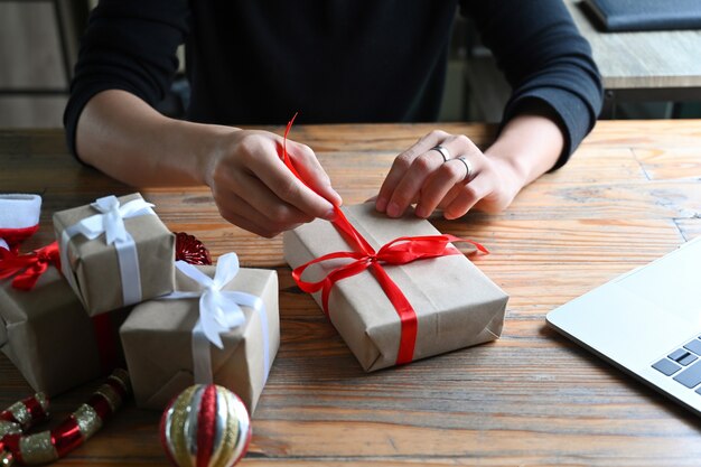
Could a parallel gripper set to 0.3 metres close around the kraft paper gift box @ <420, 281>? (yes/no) Yes
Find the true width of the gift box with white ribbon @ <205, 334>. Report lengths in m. About 0.123 metres.
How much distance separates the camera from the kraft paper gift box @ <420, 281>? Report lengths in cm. 97.1 centimetres.
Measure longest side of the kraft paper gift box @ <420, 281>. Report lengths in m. Roughly 0.186 metres at its longest.
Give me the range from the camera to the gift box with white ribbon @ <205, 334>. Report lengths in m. Roughly 0.858 metres.
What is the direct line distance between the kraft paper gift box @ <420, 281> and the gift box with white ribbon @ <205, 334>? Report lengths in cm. approx 19.9 centimetres
